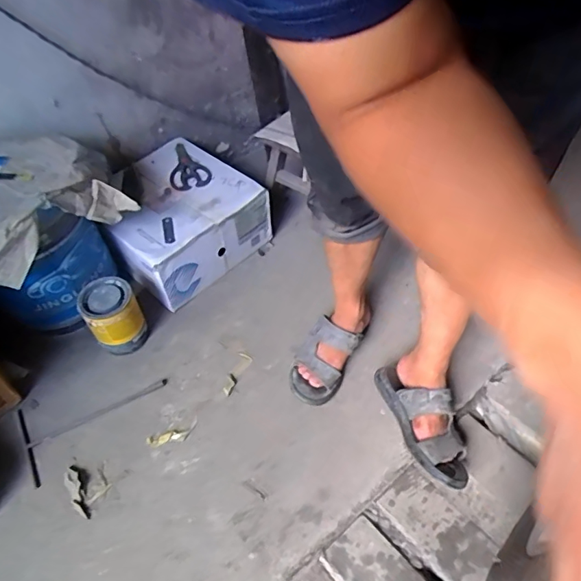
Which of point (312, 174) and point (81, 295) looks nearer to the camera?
point (312, 174)

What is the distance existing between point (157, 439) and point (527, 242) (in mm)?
855

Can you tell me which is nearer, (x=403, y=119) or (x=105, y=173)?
(x=403, y=119)

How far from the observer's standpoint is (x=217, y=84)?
1.30 m

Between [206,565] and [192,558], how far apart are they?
1.08 inches

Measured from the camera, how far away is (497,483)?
2.829 ft

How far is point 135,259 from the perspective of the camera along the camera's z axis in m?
1.15

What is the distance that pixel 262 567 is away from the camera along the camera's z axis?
2.606 ft

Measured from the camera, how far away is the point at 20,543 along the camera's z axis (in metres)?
0.83

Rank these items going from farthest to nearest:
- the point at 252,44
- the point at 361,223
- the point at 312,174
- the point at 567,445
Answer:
the point at 252,44 > the point at 361,223 > the point at 312,174 > the point at 567,445

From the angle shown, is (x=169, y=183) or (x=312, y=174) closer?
(x=312, y=174)

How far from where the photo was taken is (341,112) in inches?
11.24

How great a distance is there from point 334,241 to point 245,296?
14.82 inches

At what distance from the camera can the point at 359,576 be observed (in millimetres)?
770

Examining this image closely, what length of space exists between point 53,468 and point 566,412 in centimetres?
94.3

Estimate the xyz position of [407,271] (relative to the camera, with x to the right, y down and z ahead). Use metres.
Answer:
(0.277, -0.043, 1.148)

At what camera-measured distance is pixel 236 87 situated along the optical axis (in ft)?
4.54

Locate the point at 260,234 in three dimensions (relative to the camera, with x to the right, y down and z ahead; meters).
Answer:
(-0.076, -0.140, 1.230)

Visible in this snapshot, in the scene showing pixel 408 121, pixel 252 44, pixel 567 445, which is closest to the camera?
pixel 567 445

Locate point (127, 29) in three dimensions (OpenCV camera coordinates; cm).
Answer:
(-35.3, -56.6, 106.7)

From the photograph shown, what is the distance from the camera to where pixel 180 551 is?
815 millimetres

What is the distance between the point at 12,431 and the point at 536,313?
3.616 ft

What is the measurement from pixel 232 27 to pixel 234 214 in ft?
1.65
